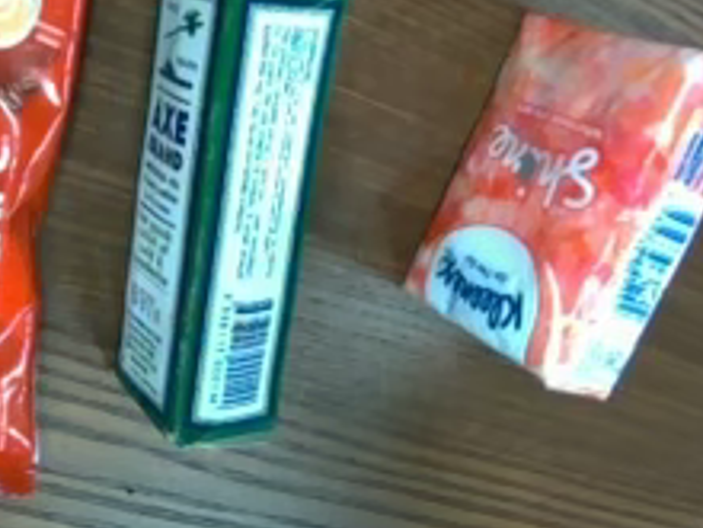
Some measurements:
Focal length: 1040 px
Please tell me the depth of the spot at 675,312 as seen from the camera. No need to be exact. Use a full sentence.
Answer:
The spot at 675,312 lies at roughly 0.32 m from the camera.
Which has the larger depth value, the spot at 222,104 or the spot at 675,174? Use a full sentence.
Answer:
Given the spot at 222,104 and the spot at 675,174, the farther one from the lens is the spot at 675,174.
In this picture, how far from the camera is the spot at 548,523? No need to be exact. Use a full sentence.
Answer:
Looking through the camera, the spot at 548,523 is about 0.33 m away.
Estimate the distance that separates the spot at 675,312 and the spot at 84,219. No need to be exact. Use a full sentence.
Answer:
Going straight from the spot at 675,312 to the spot at 84,219 covers 0.19 m.
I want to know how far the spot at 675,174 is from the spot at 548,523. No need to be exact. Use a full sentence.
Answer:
Measured point to point, the spot at 675,174 and the spot at 548,523 are 0.15 m apart.
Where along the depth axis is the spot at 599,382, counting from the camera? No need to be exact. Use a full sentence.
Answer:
The distance from the camera to the spot at 599,382 is 0.23 m.
